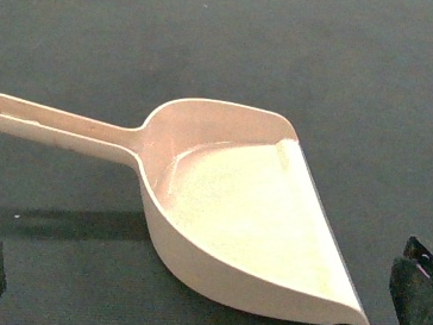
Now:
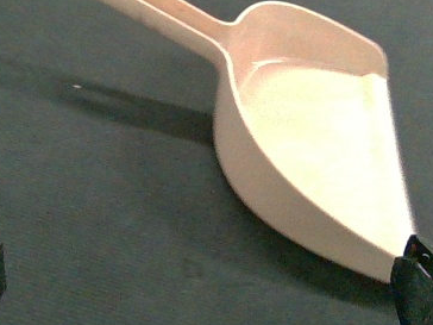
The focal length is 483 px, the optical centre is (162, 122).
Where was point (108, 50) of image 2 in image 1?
[42, 176]
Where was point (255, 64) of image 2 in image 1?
[175, 158]
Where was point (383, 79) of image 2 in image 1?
[295, 141]
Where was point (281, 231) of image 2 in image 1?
[222, 303]
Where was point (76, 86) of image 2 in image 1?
[17, 216]
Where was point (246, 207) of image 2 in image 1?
[189, 289]
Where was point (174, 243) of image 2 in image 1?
out of view
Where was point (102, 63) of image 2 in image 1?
[38, 190]
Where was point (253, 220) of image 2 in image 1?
[197, 299]
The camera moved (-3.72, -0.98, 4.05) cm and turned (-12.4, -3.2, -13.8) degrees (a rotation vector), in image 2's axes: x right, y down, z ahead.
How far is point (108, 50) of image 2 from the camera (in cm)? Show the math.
In image 1: (42, 176)
Lens distortion: small
Corrected for the turn = (42, 176) rotated by (12.4, 3.2, 13.8) degrees = (73, 45)
Parallax in x = 73 − 108 = -35 px
Pixels from centre = 73 − 162 = -89 px
Depth = (focal length × move right − pixels from centre × move ahead) / parallax = (483 × (-3.72) − (-89) × 4.05) / (-35) = (-1796.76 − (-360.45)) / (-35) = -1436.31 / (-35) = 41.0 cm
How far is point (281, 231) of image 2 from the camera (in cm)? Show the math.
In image 1: (222, 303)
Lens distortion: small
Corrected for the turn = (222, 303) rotated by (12.4, 3.2, 13.8) degrees = (215, 204)
Parallax in x = 215 − 281 = -66 px
Pixels from centre = 215 − 162 = 53 px
Depth = (focal length × move right − pixels from centre × move ahead) / parallax = (483 × (-3.72) − 53 × 4.05) / (-66) = (-1796.76 − 214.65) / (-66) = -2011.41 / (-66) = 30.5 cm
